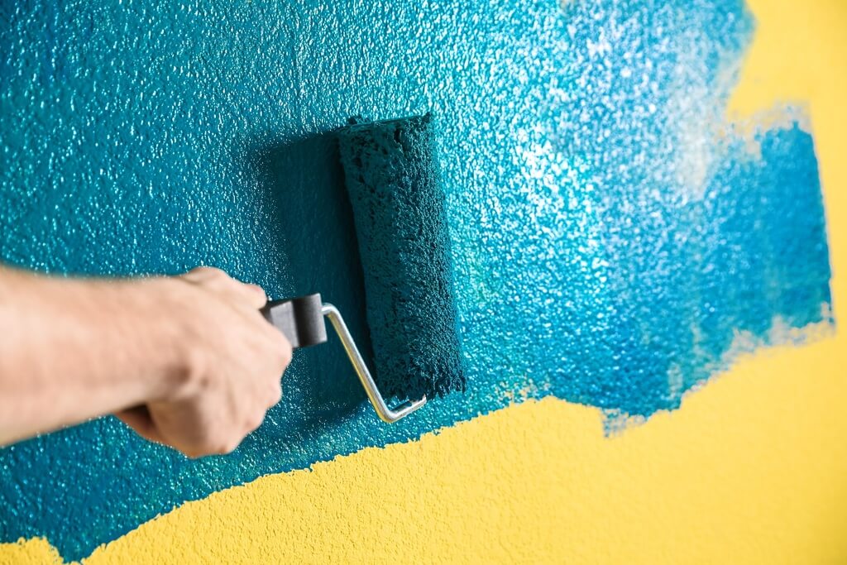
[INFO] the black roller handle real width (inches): 1.1
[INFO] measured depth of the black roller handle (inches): 26.3
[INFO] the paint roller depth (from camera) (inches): 32.0
